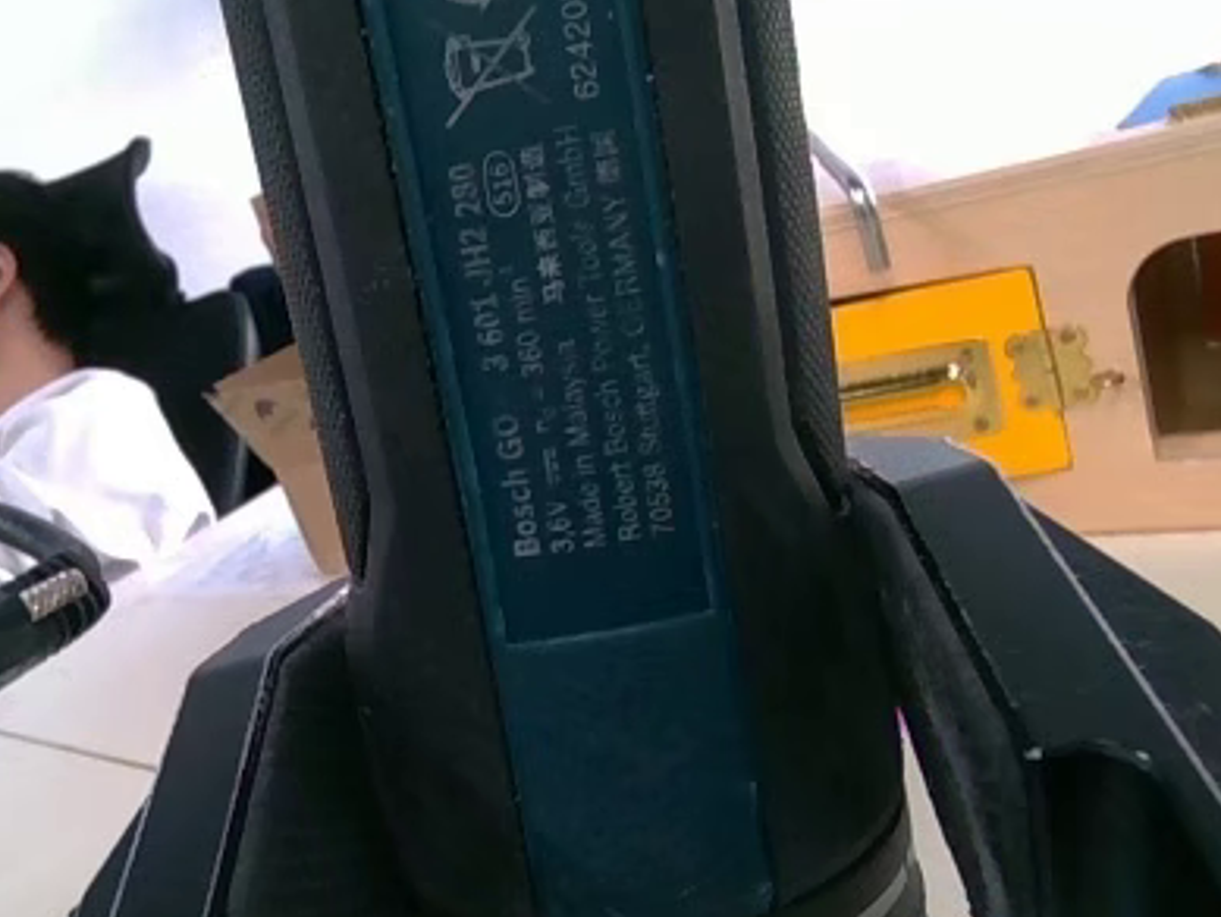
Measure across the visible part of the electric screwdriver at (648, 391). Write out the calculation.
True size ~ 3.2 cm
Edge pixels: (322, 441), (834, 364)
Size in pixels = sqrt((834 - 322)**2 + (441 - 364)**2) = 518 px
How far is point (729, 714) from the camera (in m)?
0.076
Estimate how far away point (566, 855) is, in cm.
7.9
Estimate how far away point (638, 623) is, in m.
0.074
